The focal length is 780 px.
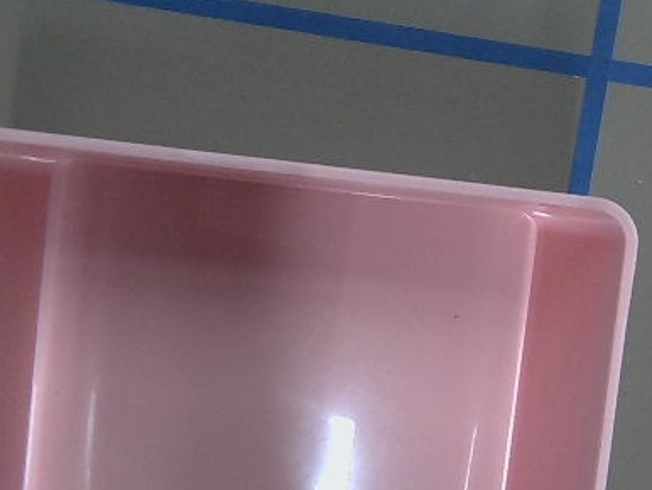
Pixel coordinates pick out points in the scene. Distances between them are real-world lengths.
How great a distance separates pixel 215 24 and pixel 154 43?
0.094ft

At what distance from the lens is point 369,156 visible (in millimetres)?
358

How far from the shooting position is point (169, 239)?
1.195 feet

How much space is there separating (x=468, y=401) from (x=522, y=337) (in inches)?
1.54

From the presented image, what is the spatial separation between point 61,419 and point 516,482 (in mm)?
210

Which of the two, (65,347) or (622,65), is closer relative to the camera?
(622,65)

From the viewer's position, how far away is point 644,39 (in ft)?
1.132

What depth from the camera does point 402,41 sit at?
352mm

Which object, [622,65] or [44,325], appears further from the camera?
[44,325]

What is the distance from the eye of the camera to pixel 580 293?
29.6 centimetres

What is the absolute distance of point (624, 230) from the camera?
254 millimetres

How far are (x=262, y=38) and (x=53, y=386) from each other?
18.5 centimetres

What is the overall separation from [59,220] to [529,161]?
0.707 ft

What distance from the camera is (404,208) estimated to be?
1.171ft

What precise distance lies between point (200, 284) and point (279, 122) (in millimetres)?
83

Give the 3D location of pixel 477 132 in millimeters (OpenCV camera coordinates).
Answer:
(70, -52, 354)

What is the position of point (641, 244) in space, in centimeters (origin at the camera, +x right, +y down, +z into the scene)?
(14.8, 0.0, 35.5)

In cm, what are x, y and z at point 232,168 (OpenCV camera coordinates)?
(-3.1, -2.5, 26.1)

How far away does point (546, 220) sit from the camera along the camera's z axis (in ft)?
1.116

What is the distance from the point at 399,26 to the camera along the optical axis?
351mm
